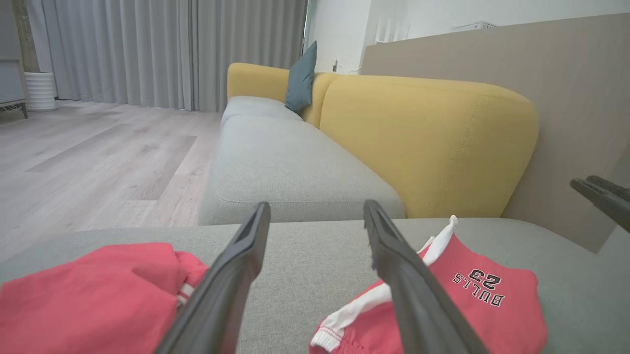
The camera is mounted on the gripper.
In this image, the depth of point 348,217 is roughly 0.64 meters.
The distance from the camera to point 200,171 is 1.47 meters.
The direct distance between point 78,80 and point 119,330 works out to 4.03 meters.
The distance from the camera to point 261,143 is 0.90 meters.
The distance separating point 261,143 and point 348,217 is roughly 0.46 meters.
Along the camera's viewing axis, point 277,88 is 2.59 meters out.
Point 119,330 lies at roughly 0.15 meters from the camera.
